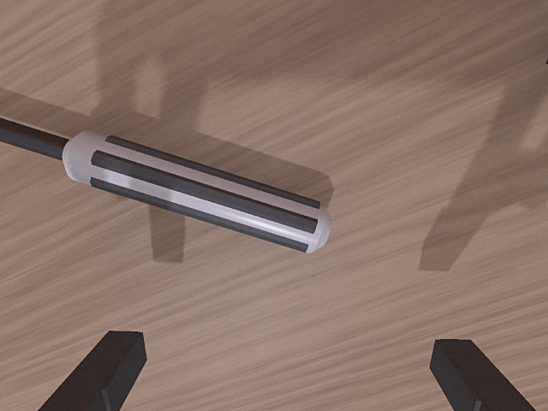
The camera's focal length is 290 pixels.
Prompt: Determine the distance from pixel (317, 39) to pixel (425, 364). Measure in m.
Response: Roughly 0.120 m.

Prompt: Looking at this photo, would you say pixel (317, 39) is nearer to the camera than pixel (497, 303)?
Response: Yes

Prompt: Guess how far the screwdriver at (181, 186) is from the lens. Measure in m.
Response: 0.078 m or so.

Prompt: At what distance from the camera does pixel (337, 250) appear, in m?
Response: Somewhere near 0.099 m.

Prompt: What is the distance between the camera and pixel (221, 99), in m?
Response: It's 0.087 m away.

